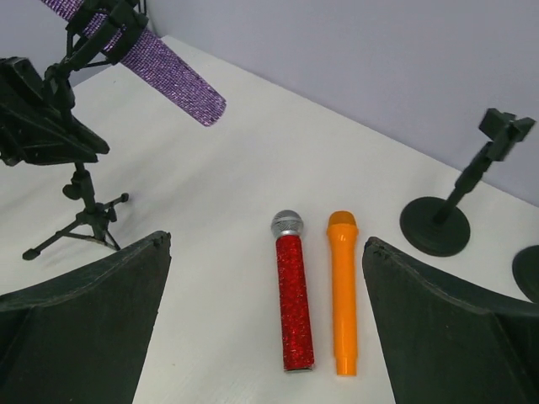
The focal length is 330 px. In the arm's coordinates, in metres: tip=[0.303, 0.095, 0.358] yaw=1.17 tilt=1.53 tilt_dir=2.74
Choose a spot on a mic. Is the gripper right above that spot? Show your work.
Mic: pixel (287, 225)
Where the gripper would land: (270, 376)
Error right in the picture ≈ 0.025 m
Error up in the picture ≈ 0.197 m
Picture right, in the arm's axes = (cos(yaw), sin(yaw)) = (cos(1.17), sin(1.17)) = (0.390, 0.921)
Picture up, in the arm's axes = (-sin(yaw), cos(yaw)) = (-0.921, 0.390)
Move = error right × picture right + error up × picture up = 0.025 × (0.390, 0.921) + 0.197 × (-0.921, 0.390) = (-0.172, 0.100) m
Goal = tip + move = (0.303, 0.095) + (-0.172, 0.100) = (0.131, 0.195) m
Length of the move = √((-0.172)² + 0.100²) = 0.199 m
Lined up (within 0.02 m)? 0.199 ≥ 0.02, so no
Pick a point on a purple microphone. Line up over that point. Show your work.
Purple microphone: pixel (150, 59)
Where the gripper would land: (270, 376)
Error right in the picture ≈ -0.103 m
Error up in the picture ≈ 0.193 m
Picture right, in the arm's axes = (cos(yaw), sin(yaw)) = (cos(1.17), sin(1.17)) = (0.390, 0.921)
Picture up, in the arm's axes = (-sin(yaw), cos(yaw)) = (-0.921, 0.390)
Move = error right × picture right + error up × picture up = -0.103 × (0.390, 0.921) + 0.193 × (-0.921, 0.390) = (-0.218, -0.020) m
Goal = tip + move = (0.303, 0.095) + (-0.218, -0.020) = (0.085, 0.075) m
Length of the move = √((-0.218)² + (-0.020)²) = 0.219 m
Already lined up (within 0.02 m)? 0.219 ≥ 0.02, so no
